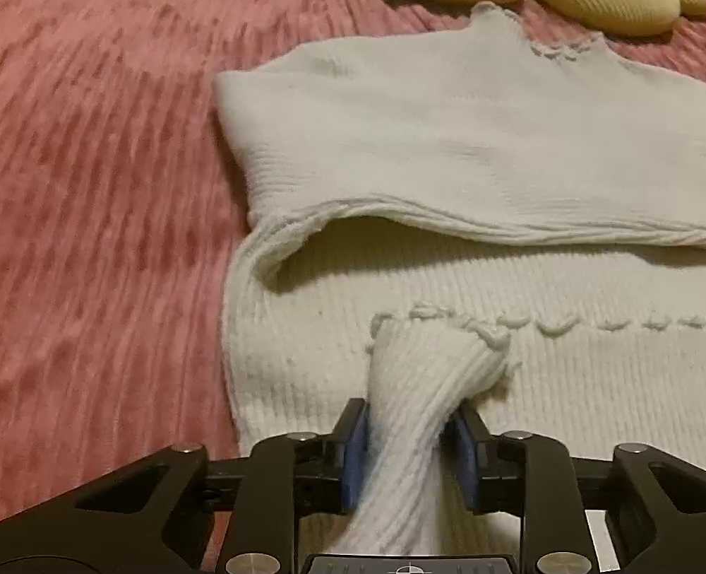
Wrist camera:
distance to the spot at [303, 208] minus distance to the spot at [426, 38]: -12.9 cm
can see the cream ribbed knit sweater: yes
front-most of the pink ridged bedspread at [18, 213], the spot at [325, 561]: the spot at [325, 561]
